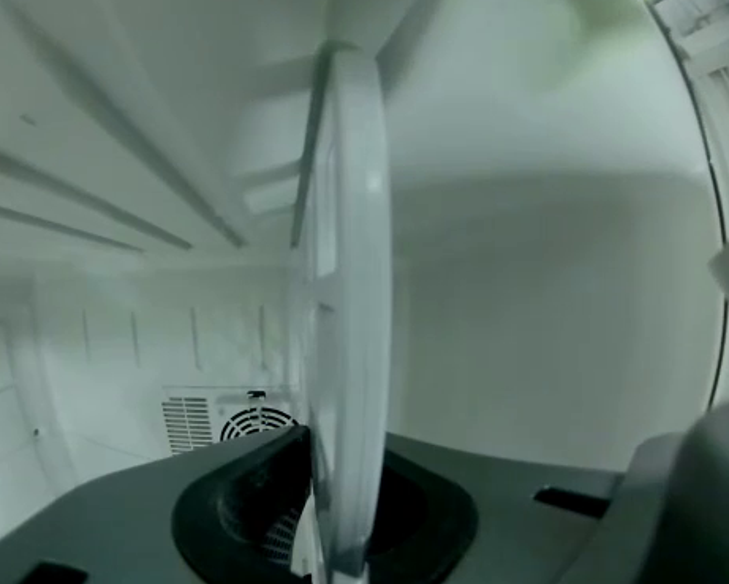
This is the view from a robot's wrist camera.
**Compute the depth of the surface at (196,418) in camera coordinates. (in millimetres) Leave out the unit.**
155

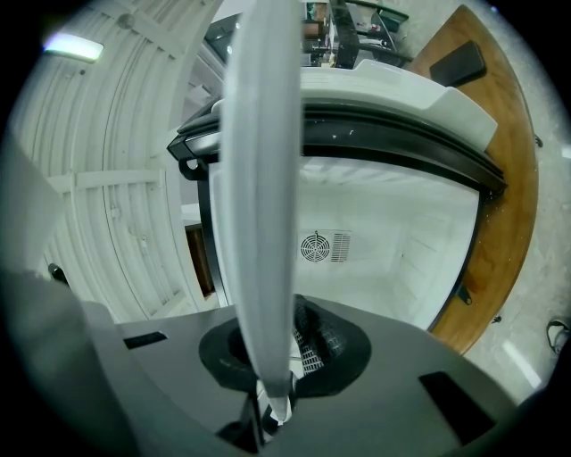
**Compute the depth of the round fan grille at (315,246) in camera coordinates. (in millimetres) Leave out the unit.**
357

